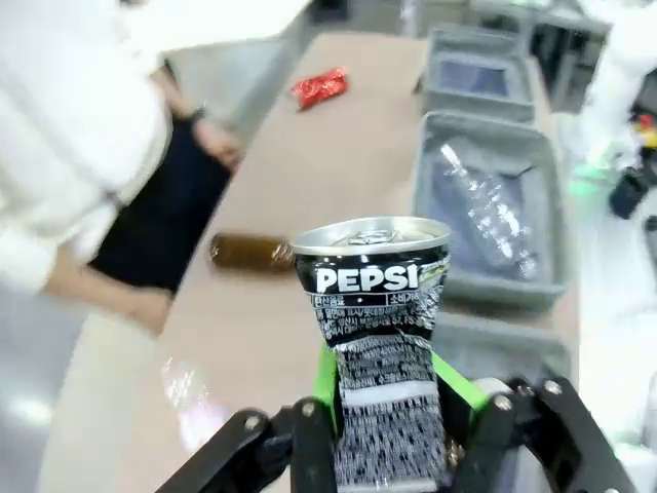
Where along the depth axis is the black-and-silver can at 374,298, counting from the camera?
The camera is 0.104 metres from the black-and-silver can at 374,298.
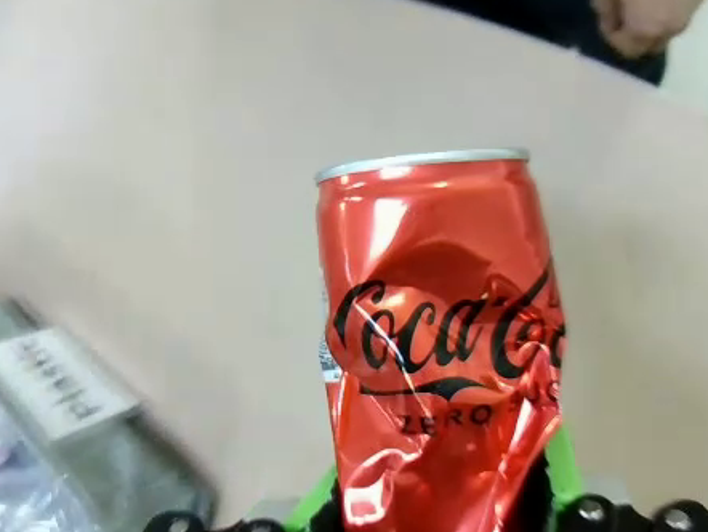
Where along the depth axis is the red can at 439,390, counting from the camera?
The camera is 0.103 metres from the red can at 439,390.
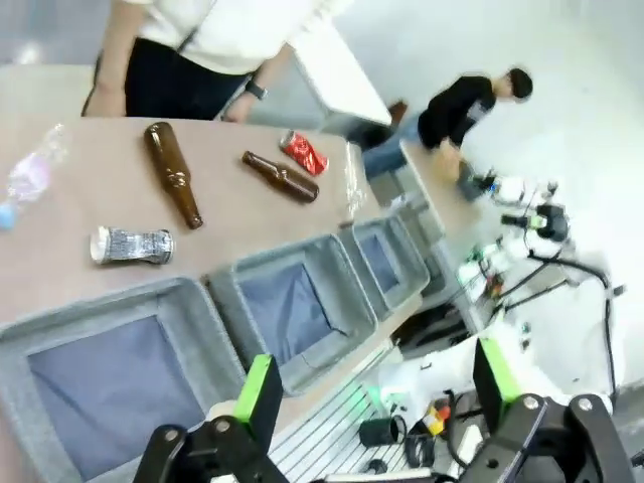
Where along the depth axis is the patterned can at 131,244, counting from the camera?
The camera is 0.435 metres from the patterned can at 131,244.
